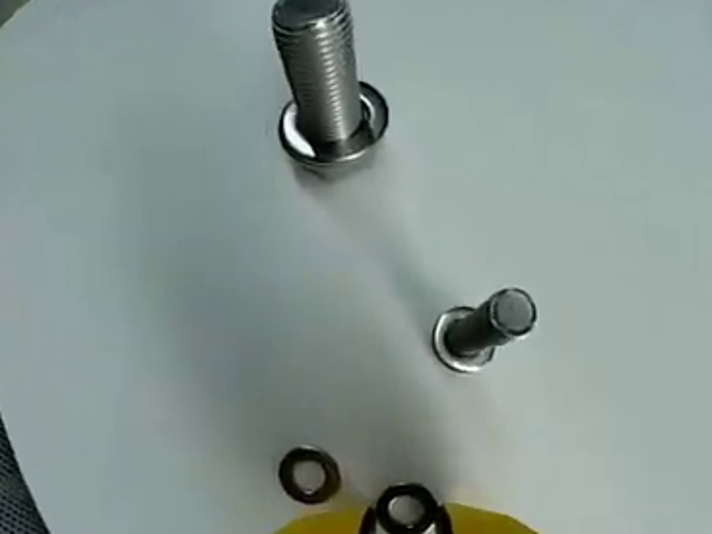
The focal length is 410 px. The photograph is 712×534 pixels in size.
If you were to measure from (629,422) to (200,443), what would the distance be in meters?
0.158

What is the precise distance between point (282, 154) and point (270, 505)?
0.129m

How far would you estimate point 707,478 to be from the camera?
4.22 inches

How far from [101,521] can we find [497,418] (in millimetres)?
165

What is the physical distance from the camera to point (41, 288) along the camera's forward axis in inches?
5.91

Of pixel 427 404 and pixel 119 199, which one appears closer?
pixel 427 404

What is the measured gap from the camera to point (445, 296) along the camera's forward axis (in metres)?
0.136

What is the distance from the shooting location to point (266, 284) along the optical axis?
5.55 inches

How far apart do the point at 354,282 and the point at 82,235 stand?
125 mm

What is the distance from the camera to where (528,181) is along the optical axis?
0.145 m

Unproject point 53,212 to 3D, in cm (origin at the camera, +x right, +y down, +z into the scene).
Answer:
(-14.9, -3.3, 16.0)

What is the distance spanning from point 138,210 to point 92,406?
0.271 feet

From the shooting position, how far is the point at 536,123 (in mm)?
152

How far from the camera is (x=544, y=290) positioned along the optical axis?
0.439ft

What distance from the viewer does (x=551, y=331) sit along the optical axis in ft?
0.426

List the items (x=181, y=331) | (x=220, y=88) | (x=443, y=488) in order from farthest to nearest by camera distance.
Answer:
(x=220, y=88)
(x=181, y=331)
(x=443, y=488)

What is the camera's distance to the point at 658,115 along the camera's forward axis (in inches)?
5.98

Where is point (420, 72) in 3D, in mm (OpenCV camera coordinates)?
(26, -85, 161)

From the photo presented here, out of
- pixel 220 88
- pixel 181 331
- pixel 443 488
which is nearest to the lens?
pixel 443 488

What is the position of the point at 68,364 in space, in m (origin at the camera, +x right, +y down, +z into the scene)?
(-0.124, 0.036, 0.140)

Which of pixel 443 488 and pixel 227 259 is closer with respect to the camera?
pixel 443 488

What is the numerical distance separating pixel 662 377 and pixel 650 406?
0.013 m
